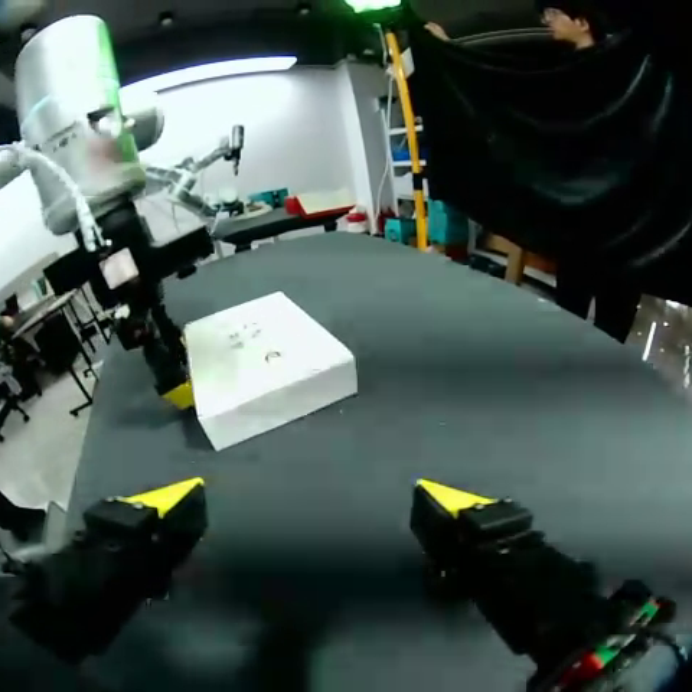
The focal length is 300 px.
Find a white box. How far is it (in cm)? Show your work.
Pixel: (265, 366)
Endpoints: (194, 390), (332, 337)
Size in the image = √((332 - 194)² + (390 - 337)²) = 148 px
Real size ≈ 13.9 cm
Distance = focal length · real size / size in the image = 300 · 13.9 / 148 = 28.2 cm
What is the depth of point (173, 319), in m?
0.535
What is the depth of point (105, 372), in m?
0.420
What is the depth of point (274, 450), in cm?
24.7
